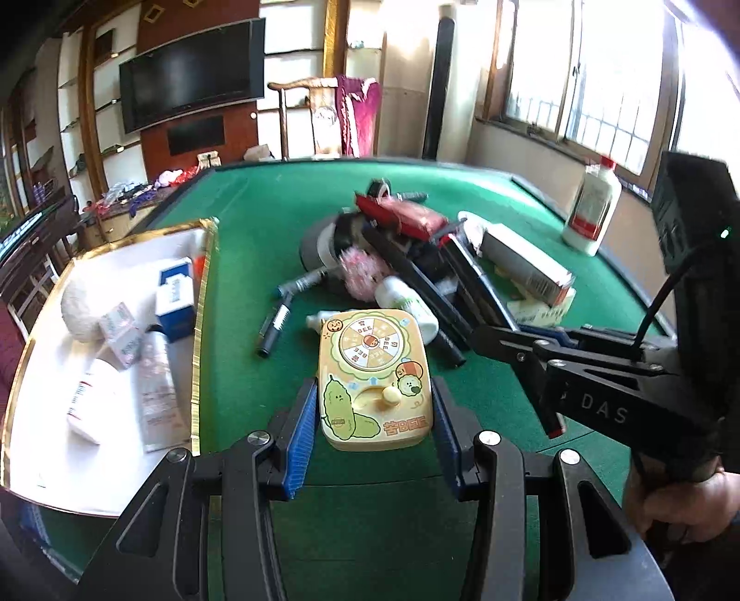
Determine the physical width of the cream toy box at (375, 370).
A) 46 millimetres
B) 24 millimetres
Answer: A
So how far is the gold-rimmed white tray at (199, 324) from the cream toy box at (375, 370)?
A) 145 millimetres
B) 68 millimetres
Answer: A
Which is nearer to us in this shot, the gold-rimmed white tray at (199, 324) or the cream toy box at (375, 370)?
A) the cream toy box
B) the gold-rimmed white tray
Answer: A
